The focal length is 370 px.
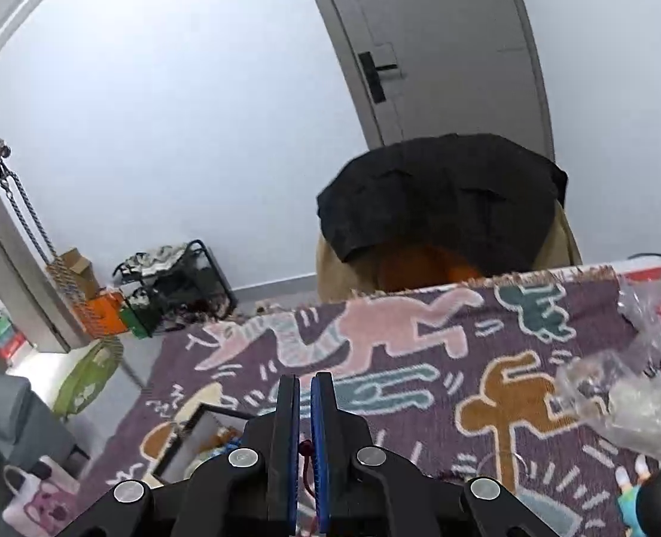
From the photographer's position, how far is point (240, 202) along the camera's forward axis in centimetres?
185.7

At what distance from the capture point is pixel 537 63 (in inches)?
49.72

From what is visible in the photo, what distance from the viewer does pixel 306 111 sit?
1574 mm

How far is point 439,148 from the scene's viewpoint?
2.258 ft

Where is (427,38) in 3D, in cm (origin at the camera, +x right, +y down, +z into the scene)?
(42.8, -97.9, 131.4)

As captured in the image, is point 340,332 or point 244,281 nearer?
point 340,332

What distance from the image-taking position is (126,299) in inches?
81.54

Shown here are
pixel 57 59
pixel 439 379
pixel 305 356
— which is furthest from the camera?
pixel 57 59

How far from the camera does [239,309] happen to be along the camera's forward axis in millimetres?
2140

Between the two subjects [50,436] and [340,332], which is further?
[50,436]

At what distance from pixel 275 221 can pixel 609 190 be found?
1.559 meters

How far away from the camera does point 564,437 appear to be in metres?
0.288

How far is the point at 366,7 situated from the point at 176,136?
1.116 metres

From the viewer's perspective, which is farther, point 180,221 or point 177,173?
point 180,221

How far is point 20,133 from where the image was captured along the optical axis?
1697 mm

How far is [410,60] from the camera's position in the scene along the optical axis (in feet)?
4.528

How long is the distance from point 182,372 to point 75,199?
206.2cm

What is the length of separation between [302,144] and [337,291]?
3.696 feet

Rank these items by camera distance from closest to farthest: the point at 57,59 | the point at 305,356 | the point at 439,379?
1. the point at 439,379
2. the point at 305,356
3. the point at 57,59

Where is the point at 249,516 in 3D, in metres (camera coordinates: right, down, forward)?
(-0.016, 0.051, 0.062)

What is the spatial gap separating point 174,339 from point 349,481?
642 millimetres

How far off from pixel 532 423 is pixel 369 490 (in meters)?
0.340

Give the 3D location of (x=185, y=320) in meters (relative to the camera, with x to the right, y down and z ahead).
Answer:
(-0.838, 0.298, 2.012)
